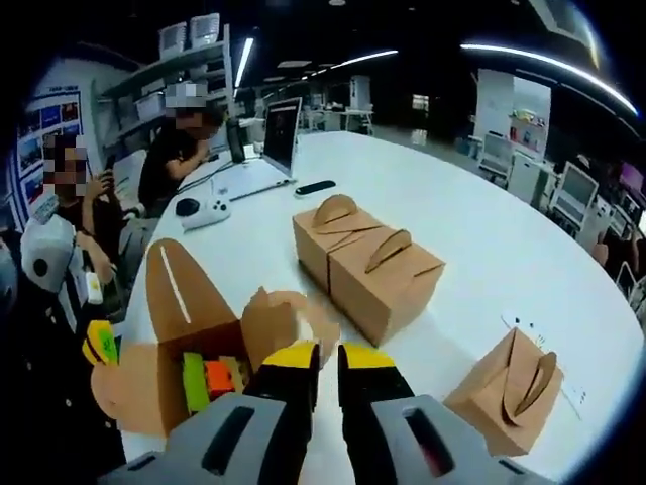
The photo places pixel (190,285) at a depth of 0.154 m.
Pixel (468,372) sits 0.177 m from the camera.
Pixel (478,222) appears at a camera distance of 0.427 m.
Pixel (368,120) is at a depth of 4.849 m.
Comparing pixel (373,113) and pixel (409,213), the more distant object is pixel (373,113).
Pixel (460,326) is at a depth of 0.230 m.
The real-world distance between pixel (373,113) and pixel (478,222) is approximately 5.530 m.
